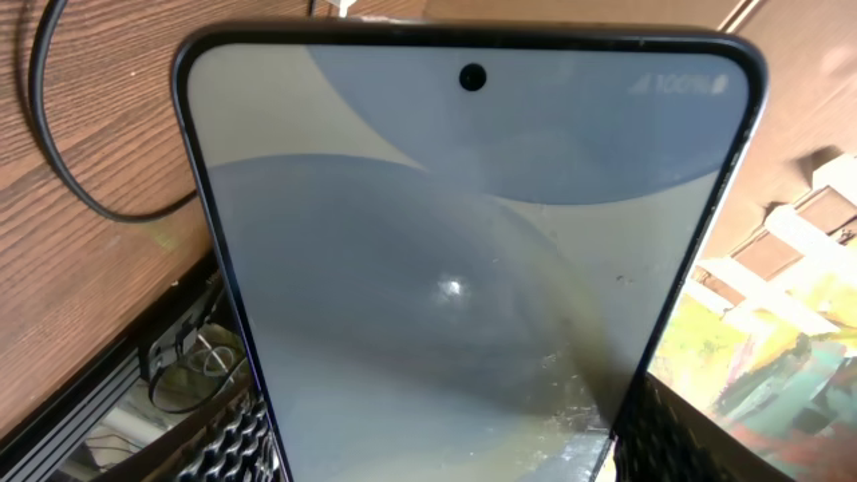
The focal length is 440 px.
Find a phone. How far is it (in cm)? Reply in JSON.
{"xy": [462, 176], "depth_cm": 6.1}
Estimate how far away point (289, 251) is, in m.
0.068
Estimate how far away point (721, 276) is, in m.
0.910
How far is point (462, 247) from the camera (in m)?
0.067
